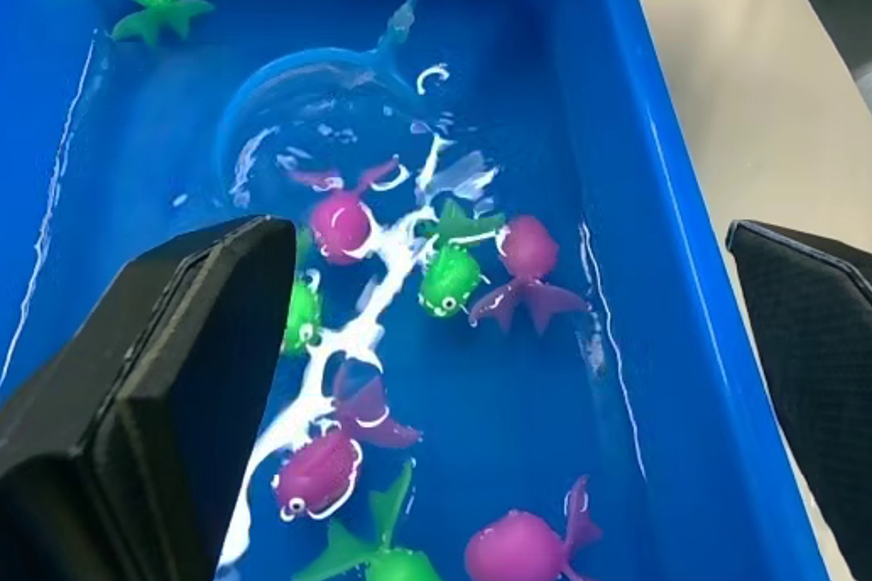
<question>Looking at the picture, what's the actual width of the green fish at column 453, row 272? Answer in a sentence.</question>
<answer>Side to side, the width of the green fish at column 453, row 272 is about 1.4 cm.</answer>
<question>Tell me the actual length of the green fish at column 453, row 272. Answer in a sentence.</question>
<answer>The span of the green fish at column 453, row 272 along its longest direction is 2.1 cm.</answer>
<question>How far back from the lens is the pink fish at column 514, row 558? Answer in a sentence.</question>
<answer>The pink fish at column 514, row 558 has a depth from the camera of 15.2 cm.</answer>
